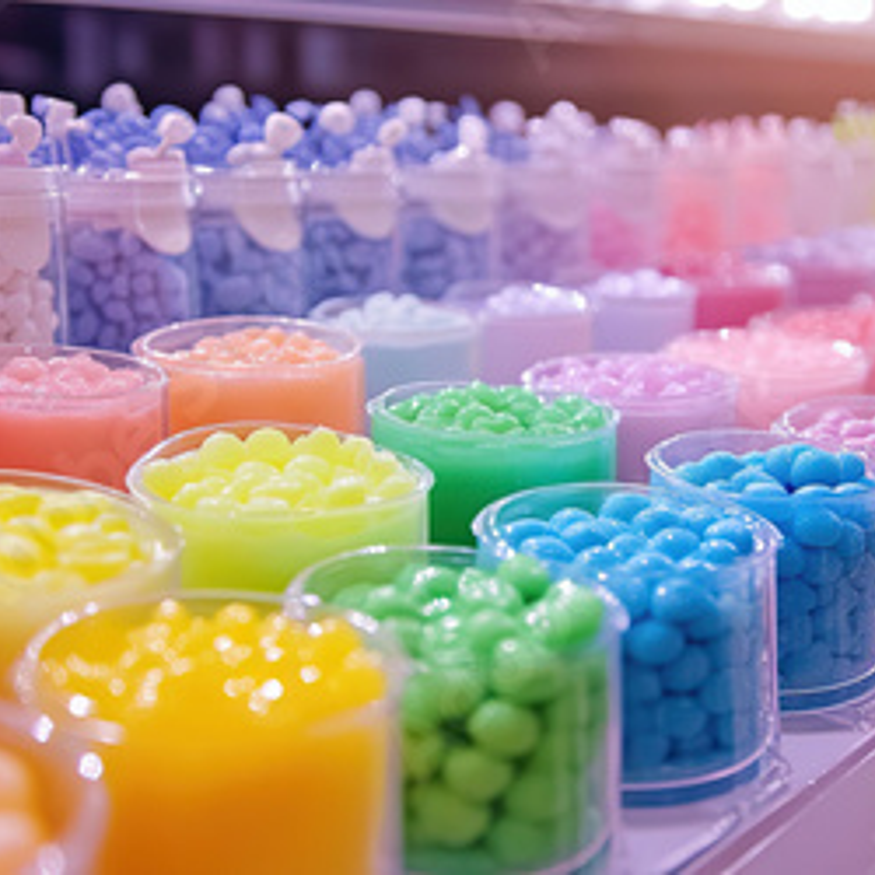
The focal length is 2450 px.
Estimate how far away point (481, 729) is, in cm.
59.3
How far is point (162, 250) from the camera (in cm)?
85.9
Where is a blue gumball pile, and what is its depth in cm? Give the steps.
Location: (670, 624)
Edge pixels: (596, 488), (747, 778)
Size in pixels = √((747 − 596)² + (778 − 488)²) = 327 px
Real size ≈ 9.0 cm
Depth = focal length × real size ÷ size in pixels = 2450 × 9.0 ÷ 327 = 67.4 cm
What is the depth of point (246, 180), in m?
0.893
